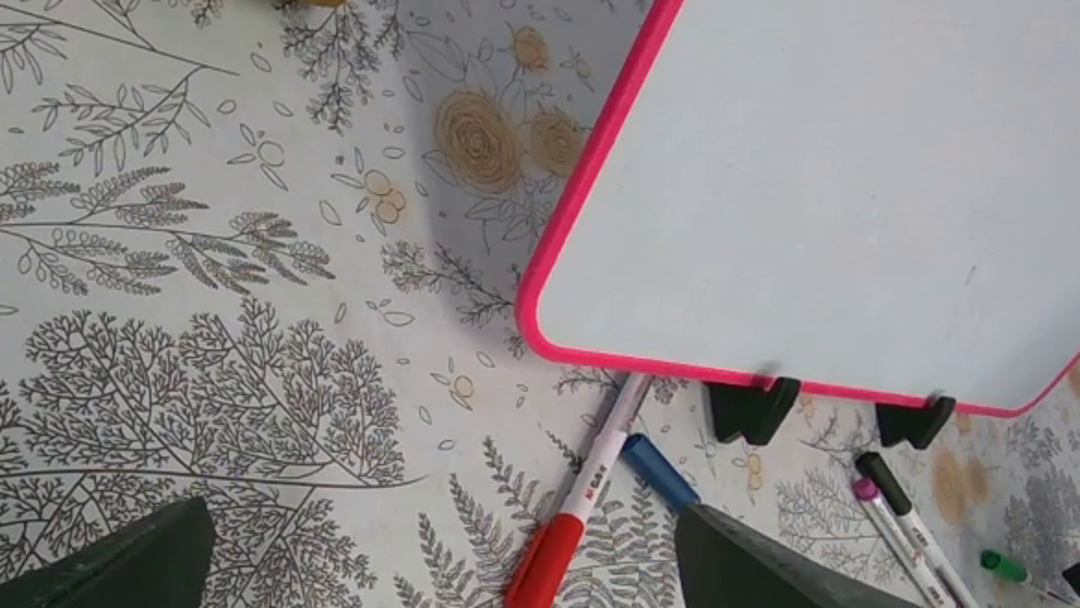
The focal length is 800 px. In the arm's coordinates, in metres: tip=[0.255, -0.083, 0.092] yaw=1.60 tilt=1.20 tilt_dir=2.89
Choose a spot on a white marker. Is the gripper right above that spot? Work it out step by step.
White marker: at (868, 494)
Spot straight below the gripper: (263, 547)
Gap right in the picture ≈ 0.315 m
Gap up in the picture ≈ 0.042 m
Picture right, in the arm's axes = (cos(yaw), sin(yaw)) = (cos(1.60), sin(1.60)) = (-0.029, 1.000)
Picture up, in the arm's axes = (-sin(yaw), cos(yaw)) = (-1.000, -0.029)
Move = gap right * picture right + gap up * picture up = 0.315 * (-0.029, 1.000) + 0.042 * (-1.000, -0.029) = (-0.051, 0.314) m
Goal = tip + move = (0.255, -0.083) + (-0.051, 0.314) = (0.204, 0.231) m
Length of the move = sqrt((-0.051)^2 + 0.314^2) = 0.318 m
Lined up (within 0.02 m)? 0.318 >= 0.02, so no
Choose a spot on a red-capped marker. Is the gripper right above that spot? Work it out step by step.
Red-capped marker: at (536, 583)
Spot straight below the gripper: (263, 547)
Gap right in the picture ≈ 0.092 m
Gap up in the picture ≈ -0.008 m
Picture right, in the arm's axes = (cos(yaw), sin(yaw)) = (cos(1.60), sin(1.60)) = (-0.029, 1.000)
Picture up, in the arm's axes = (-sin(yaw), cos(yaw)) = (-1.000, -0.029)
Move = gap right * picture right + gap up * picture up = 0.092 * (-0.029, 1.000) + (-0.008) * (-1.000, -0.029) = (0.005, 0.092) m
Goal = tip + move = (0.255, -0.083) + (0.005, 0.092) = (0.260, 0.009) m
Length of the move = sqrt(0.005^2 + 0.092^2) = 0.092 m
Lined up (within 0.02 m)? 0.092 >= 0.02, so no
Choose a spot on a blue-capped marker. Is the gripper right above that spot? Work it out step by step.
Blue-capped marker: at (639, 453)
Spot straight below the gripper: (263, 547)
Gap right in the picture ≈ 0.144 m
Gap up in the picture ≈ 0.042 m
Picture right, in the arm's axes = (cos(yaw), sin(yaw)) = (cos(1.60), sin(1.60)) = (-0.029, 1.000)
Picture up, in the arm's axes = (-sin(yaw), cos(yaw)) = (-1.000, -0.029)
Move = gap right * picture right + gap up * picture up = 0.144 * (-0.029, 1.000) + 0.042 * (-1.000, -0.029) = (-0.046, 0.143) m
Goal = tip + move = (0.255, -0.083) + (-0.046, 0.143) = (0.209, 0.060) m
Length of the move = sqrt((-0.046)^2 + 0.143^2) = 0.150 m
Lined up (within 0.02 m)? 0.150 >= 0.02, so no
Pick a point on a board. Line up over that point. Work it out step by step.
Board: at (905, 163)
Spot straight below the gripper: (263, 547)
Gap right in the picture ≈ 0.195 m
Gap up in the picture ≈ 0.140 m
Picture right, in the arm's axes = (cos(yaw), sin(yaw)) = (cos(1.60), sin(1.60)) = (-0.029, 1.000)
Picture up, in the arm's axes = (-sin(yaw), cos(yaw)) = (-1.000, -0.029)
Move = gap right * picture right + gap up * picture up = 0.195 * (-0.029, 1.000) + 0.140 * (-1.000, -0.029) = (-0.146, 0.191) m
Goal = tip + move = (0.255, -0.083) + (-0.146, 0.191) = (0.109, 0.108) m
Length of the move = sqrt((-0.146)^2 + 0.191^2) = 0.240 m
Lined up before moving (within 0.02 m)? 0.240 >= 0.02, so no
